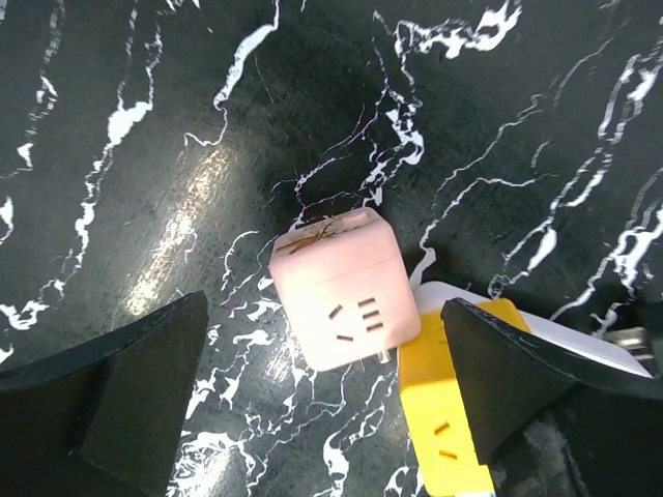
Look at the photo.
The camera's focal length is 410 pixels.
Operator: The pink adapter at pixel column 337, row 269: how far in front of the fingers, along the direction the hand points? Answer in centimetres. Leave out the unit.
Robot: 2.5
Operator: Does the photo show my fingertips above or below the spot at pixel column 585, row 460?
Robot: above
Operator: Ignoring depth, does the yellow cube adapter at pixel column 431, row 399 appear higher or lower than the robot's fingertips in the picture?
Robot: lower
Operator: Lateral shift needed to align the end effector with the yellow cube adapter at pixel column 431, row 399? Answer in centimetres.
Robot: right by 4.0
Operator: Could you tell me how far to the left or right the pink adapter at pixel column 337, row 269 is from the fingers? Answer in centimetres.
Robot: right by 0.4
